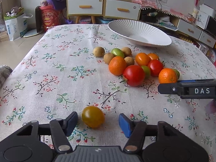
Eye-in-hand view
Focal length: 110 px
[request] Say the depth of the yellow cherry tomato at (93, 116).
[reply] About 13.8 centimeters.
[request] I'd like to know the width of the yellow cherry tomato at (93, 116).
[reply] About 3.1 centimeters.
